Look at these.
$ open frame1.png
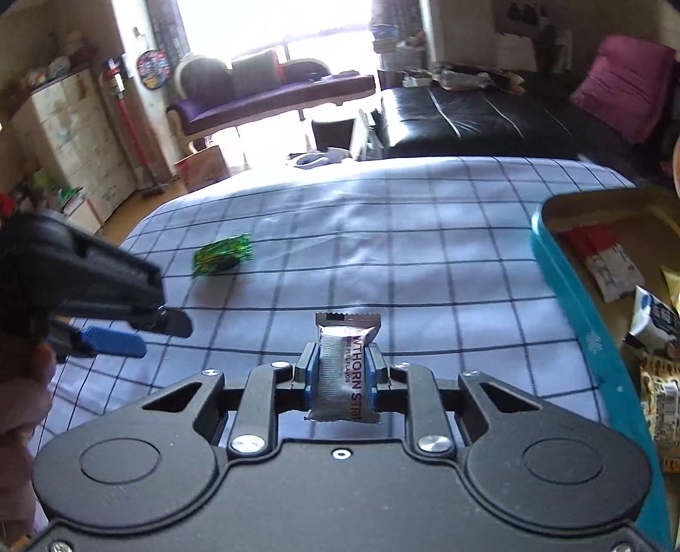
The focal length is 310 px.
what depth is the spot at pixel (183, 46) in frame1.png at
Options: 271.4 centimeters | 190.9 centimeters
190.9 centimeters
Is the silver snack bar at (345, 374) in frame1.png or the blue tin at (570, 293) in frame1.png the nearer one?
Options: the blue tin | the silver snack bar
the silver snack bar
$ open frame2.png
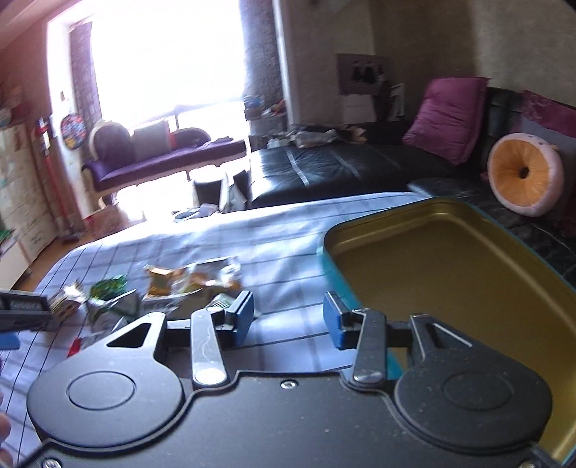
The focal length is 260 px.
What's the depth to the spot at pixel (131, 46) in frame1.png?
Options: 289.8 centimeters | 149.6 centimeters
149.6 centimeters
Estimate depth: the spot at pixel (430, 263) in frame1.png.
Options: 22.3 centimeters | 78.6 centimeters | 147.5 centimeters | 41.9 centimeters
22.3 centimeters
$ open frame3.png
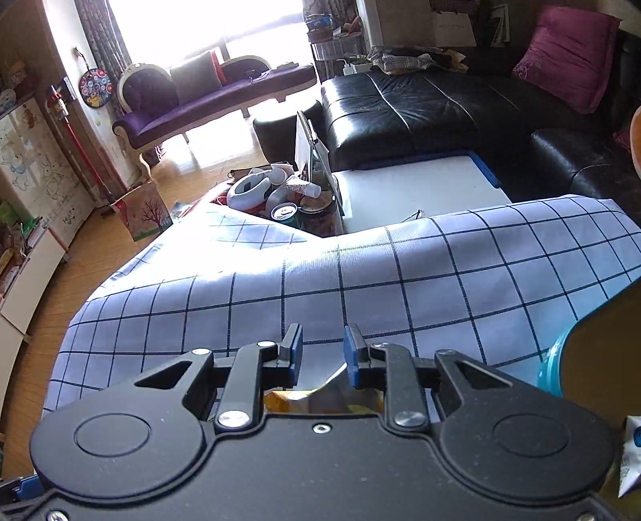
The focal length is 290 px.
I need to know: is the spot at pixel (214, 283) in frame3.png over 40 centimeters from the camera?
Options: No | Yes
No
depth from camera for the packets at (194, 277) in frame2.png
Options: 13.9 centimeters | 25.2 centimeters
25.2 centimeters
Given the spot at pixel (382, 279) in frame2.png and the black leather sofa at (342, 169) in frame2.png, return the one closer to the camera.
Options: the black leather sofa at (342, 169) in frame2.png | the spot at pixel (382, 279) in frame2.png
the spot at pixel (382, 279) in frame2.png
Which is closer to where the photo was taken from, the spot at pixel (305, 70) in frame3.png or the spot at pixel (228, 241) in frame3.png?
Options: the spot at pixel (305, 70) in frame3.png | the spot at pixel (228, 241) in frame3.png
the spot at pixel (228, 241) in frame3.png
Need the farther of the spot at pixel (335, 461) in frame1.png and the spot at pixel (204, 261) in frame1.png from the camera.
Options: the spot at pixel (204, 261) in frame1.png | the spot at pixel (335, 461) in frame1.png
the spot at pixel (204, 261) in frame1.png
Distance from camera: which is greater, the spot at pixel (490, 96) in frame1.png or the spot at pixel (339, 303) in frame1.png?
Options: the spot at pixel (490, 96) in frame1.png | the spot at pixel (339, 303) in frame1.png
the spot at pixel (490, 96) in frame1.png
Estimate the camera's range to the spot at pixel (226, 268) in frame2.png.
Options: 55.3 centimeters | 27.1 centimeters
27.1 centimeters
